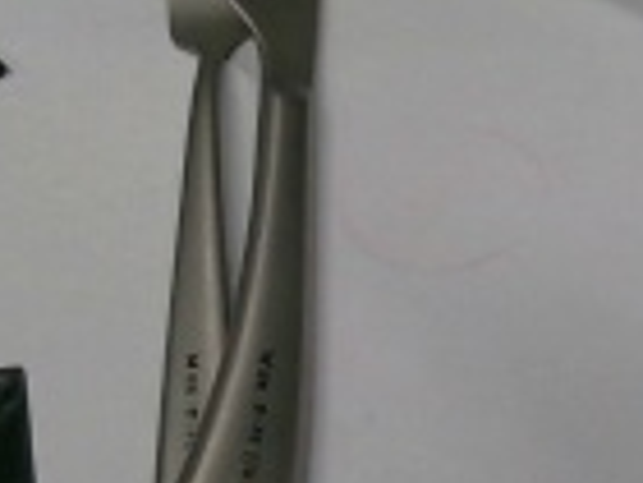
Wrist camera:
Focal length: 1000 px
What's the range from the camera to the steel knife near (277,236) (m)? Round it. Digits only.
0.19
Tell me whether point (89,393) is closer to the camera than point (98,144). Reply YES or NO.
YES
What's the range from the camera to point (498,204) (m)? Round it. Digits only.
0.19
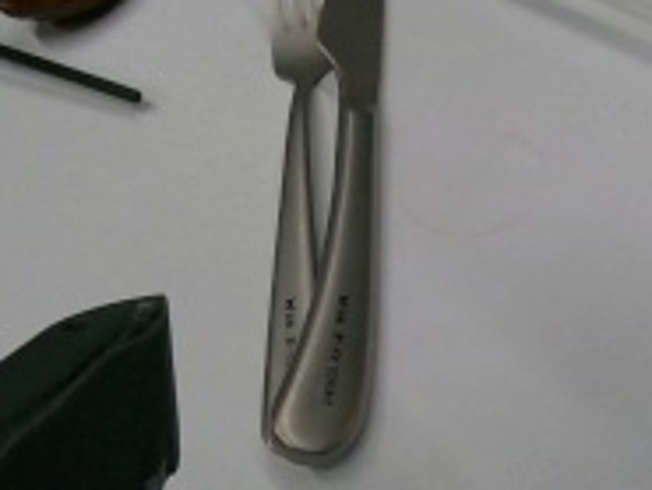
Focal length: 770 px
What's the range from the camera to point (206,82) (m)? Round it. Digits only.
0.26
Tell me whether the steel knife near (350,174) is closer to the camera than point (463,326). Reply YES or NO.
NO
What's the range from the camera to the steel fork near (294,160) (m)? Round it. Digits only.
0.22
